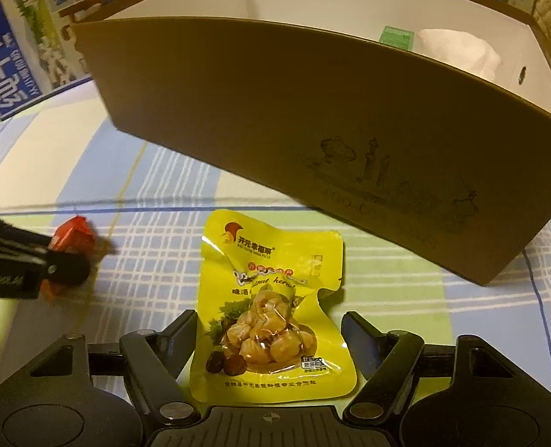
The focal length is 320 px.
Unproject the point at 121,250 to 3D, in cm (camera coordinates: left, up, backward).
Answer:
(10.4, -1.8, -20.2)

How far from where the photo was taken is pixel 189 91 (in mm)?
185

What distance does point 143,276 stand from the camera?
0.19 metres

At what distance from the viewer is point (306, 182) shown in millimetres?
196

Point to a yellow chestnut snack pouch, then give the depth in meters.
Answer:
(272, 308), 0.136 meters

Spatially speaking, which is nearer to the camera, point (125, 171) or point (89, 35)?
point (89, 35)

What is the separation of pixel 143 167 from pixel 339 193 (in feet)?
0.52

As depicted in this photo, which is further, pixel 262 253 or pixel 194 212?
pixel 194 212

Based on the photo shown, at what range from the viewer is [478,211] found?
5.30 inches

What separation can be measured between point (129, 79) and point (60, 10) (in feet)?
0.75

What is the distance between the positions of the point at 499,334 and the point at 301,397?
0.417 ft

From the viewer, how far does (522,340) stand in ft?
0.48

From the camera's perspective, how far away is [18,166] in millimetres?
272

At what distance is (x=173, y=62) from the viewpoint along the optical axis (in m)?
0.17

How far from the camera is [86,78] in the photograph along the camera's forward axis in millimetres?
360

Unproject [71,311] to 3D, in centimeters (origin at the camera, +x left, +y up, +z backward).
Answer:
(13.4, -5.6, -17.6)

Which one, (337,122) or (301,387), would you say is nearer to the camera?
(301,387)

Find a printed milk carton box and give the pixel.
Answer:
(8, 53)

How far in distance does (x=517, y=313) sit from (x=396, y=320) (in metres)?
0.09

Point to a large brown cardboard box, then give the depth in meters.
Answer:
(315, 122), 0.154 meters
